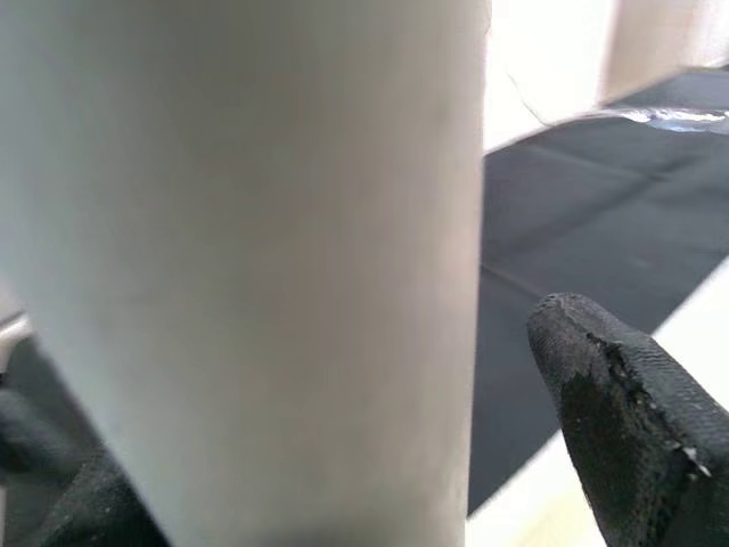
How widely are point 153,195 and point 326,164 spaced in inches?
0.58

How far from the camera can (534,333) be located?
9.2cm

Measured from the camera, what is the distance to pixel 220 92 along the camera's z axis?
3.6cm

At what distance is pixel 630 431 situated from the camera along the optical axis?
0.200ft

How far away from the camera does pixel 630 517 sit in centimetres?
6.1

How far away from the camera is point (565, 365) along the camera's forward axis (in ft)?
0.253

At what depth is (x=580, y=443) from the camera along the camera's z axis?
72 millimetres

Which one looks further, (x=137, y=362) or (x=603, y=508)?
(x=603, y=508)

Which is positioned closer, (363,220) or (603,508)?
(363,220)

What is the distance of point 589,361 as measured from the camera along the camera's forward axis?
7.1 centimetres

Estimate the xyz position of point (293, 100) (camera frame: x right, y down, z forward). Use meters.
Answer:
(-0.006, -0.013, 0.037)

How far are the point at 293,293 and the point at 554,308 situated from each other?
0.063 metres

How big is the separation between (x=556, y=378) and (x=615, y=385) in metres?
0.016

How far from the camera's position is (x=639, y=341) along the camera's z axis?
0.242 ft

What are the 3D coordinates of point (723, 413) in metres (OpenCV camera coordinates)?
(0.046, 0.019, 0.059)

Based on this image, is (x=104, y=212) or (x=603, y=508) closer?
(x=104, y=212)

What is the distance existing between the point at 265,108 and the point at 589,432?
0.214 feet

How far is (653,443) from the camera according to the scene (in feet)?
0.189

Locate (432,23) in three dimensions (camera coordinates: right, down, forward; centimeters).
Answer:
(0.6, -2.2, 4.0)
